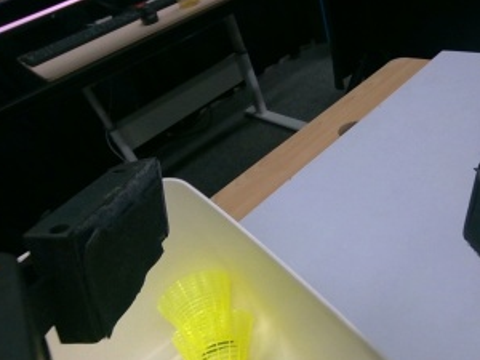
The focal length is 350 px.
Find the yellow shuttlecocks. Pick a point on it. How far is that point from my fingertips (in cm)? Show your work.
Where the fingertips would meet: at (322, 196), depth ≈ 11.2 cm
Yellow shuttlecocks: at (213, 335), depth ≈ 26.9 cm
Ahead = object depth − fingertip depth = 26.9 − 11.2 = 15.7 cm
Right of the fingertips ≈ -7.0 cm
Down from the fingertips ≈ 11.0 cm
Distance = √(ahead² + right² + down²) = √(15.7² + (-7.0)² + 11.0²) = 20.4 cm
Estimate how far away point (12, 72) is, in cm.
143.1
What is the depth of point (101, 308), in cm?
6.9
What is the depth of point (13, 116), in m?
0.83
